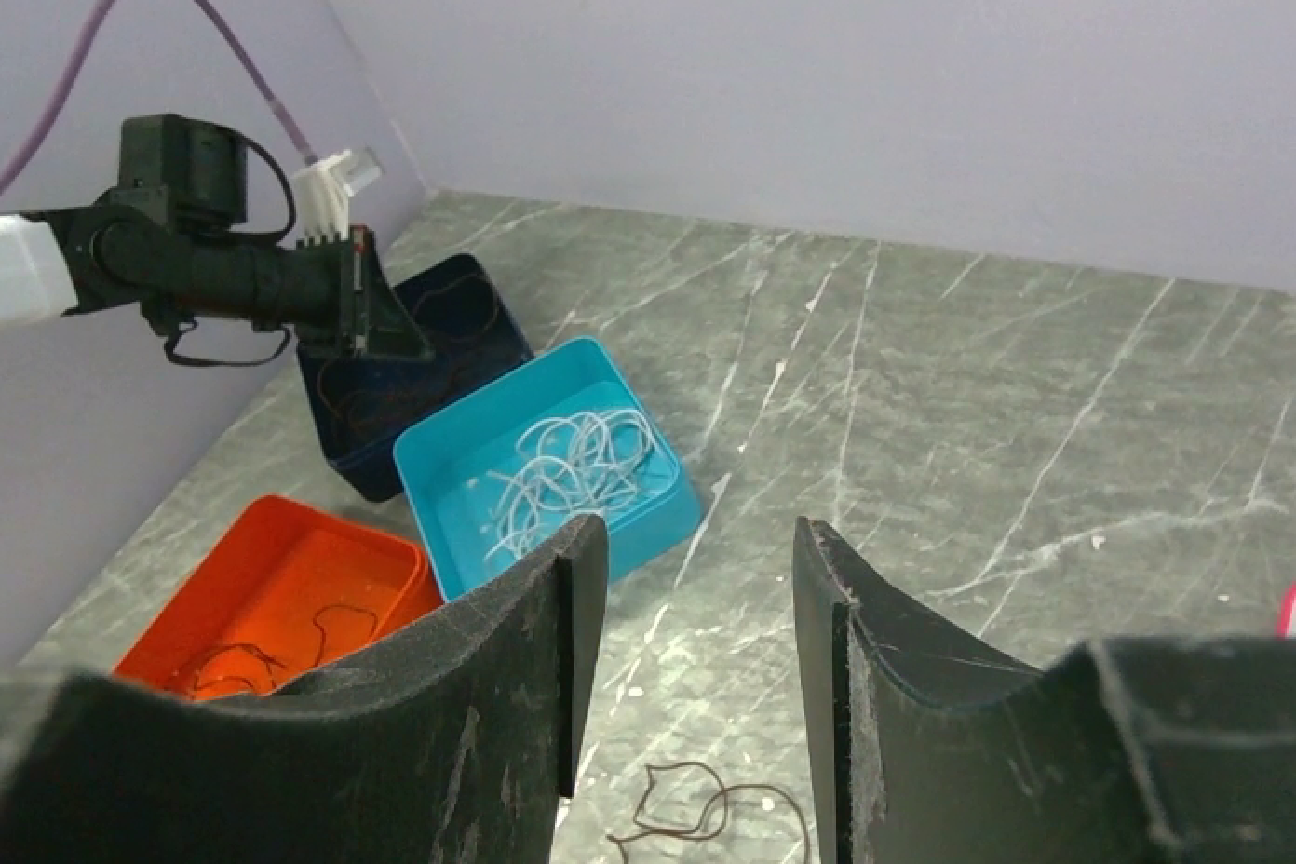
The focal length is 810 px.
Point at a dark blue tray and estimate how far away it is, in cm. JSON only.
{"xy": [371, 397], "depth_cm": 74.9}
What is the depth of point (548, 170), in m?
0.853
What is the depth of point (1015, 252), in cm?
68.5
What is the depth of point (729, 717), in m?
0.504
